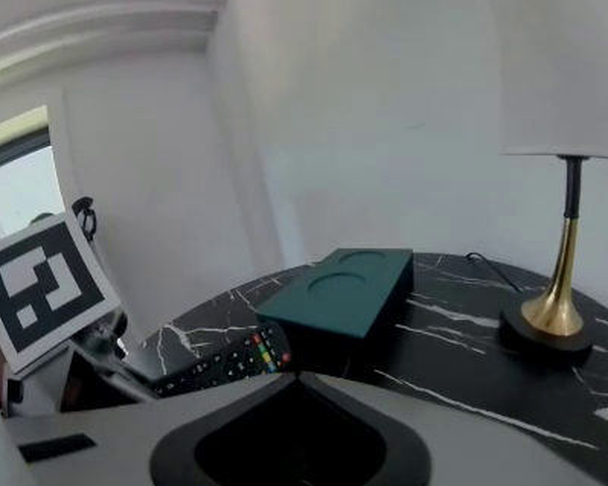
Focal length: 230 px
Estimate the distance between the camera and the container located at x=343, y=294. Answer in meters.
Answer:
0.279 metres.
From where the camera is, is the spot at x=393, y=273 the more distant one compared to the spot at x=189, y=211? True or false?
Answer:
False.
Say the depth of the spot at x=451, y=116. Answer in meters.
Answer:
0.392 metres.
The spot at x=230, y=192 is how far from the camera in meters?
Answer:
1.502 metres.
